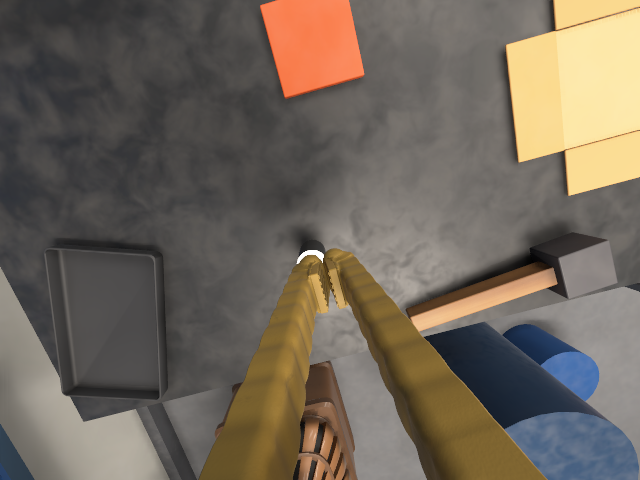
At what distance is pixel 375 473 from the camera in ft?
5.11

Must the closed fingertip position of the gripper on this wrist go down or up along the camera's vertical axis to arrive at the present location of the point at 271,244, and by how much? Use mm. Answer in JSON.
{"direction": "up", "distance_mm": 25}

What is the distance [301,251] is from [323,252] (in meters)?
0.03

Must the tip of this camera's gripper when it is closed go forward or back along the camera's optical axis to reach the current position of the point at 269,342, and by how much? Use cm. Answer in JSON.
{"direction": "back", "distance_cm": 10.8}

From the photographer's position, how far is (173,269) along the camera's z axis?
1.206ft

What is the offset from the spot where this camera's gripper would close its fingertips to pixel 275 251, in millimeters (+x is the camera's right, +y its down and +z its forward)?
(-67, -15, 134)

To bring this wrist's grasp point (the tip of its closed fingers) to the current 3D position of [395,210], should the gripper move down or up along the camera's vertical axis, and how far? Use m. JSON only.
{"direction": "up", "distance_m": 0.071}

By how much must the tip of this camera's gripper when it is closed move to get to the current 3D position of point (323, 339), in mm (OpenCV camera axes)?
(0, 117, 162)

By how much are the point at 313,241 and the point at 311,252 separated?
4.9 cm

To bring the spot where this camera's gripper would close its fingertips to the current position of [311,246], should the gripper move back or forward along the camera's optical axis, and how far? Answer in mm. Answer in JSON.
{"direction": "forward", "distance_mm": 90}

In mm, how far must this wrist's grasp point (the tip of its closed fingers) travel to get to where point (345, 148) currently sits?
186

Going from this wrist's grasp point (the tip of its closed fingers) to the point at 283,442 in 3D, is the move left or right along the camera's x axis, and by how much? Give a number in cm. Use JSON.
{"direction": "left", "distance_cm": 1.7}

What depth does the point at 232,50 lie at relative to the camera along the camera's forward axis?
31.5cm

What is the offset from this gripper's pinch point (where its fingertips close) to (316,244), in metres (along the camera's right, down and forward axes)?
(-0.010, -0.025, 0.104)

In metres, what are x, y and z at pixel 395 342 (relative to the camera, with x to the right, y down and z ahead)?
(0.029, 0.039, 0.101)

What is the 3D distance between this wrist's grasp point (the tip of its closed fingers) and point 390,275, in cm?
17.3

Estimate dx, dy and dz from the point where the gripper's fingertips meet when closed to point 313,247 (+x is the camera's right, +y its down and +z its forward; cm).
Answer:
(-1.3, -2.2, 8.6)

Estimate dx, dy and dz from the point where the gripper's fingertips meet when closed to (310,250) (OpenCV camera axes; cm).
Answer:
(-1.7, -1.9, 7.3)

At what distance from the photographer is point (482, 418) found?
0.210 feet
